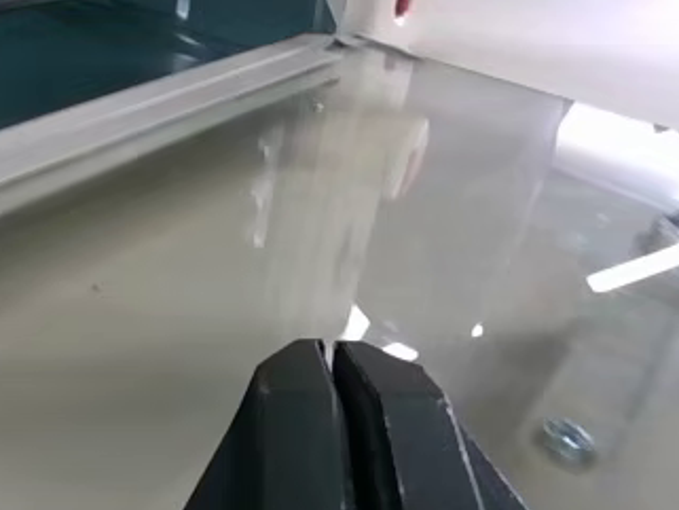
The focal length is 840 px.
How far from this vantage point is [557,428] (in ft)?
0.593

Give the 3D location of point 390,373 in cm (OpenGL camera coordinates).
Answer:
(0.5, -1.2, -8.2)

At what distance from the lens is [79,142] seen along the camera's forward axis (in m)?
0.198

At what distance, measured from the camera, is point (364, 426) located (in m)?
0.076

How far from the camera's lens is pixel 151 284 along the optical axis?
210 mm

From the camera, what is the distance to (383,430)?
7.3 centimetres

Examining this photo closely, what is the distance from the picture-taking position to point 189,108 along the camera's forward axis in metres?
0.238

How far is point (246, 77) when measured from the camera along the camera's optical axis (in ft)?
0.838

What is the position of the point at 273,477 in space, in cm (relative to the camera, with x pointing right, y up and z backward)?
(-0.5, -1.8, -6.7)

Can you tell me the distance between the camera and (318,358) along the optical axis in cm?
8.7

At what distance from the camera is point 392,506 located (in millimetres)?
65

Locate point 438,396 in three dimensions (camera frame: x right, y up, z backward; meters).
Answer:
(0.009, -0.013, -0.078)
